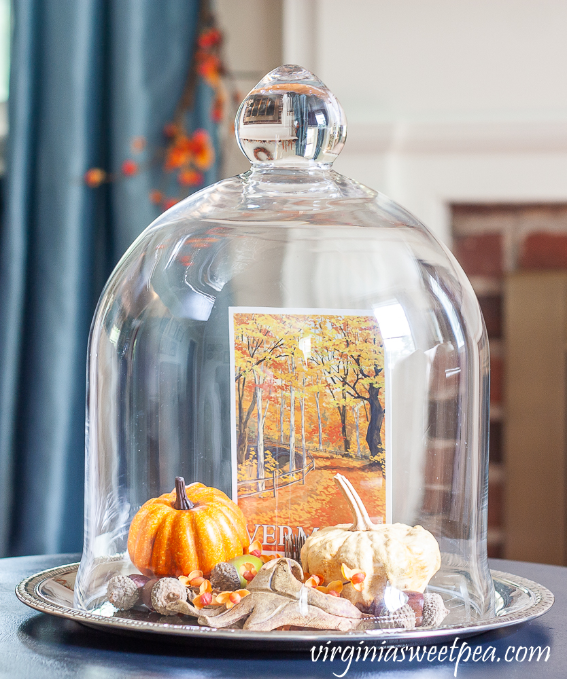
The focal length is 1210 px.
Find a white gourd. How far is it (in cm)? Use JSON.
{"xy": [372, 553], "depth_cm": 77.1}
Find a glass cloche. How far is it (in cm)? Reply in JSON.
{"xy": [287, 403], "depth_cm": 82.6}
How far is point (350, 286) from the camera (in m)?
0.847
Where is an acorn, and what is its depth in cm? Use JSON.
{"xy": [126, 590], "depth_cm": 77.4}
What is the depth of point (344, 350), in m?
0.822
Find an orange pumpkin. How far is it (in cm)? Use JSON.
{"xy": [186, 531], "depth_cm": 79.3}
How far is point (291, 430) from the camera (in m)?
0.829
